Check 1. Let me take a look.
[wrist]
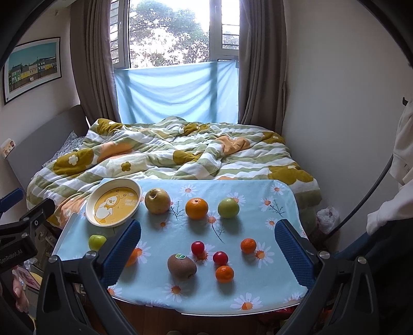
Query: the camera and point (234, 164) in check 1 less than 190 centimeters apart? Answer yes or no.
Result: Yes
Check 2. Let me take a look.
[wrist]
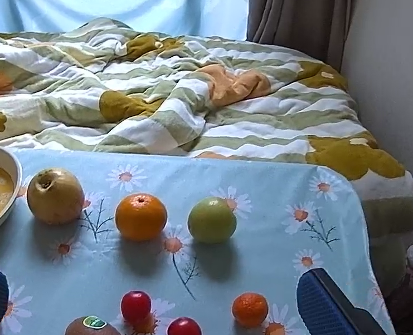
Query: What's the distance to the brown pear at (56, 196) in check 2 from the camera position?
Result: That's 36.4 centimeters.
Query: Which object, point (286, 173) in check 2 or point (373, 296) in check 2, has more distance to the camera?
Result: I'd go with point (286, 173) in check 2.
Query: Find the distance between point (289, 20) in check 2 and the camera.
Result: It's 140.8 centimeters away.
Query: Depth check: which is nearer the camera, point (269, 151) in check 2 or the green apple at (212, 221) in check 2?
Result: The nearer one is the green apple at (212, 221) in check 2.
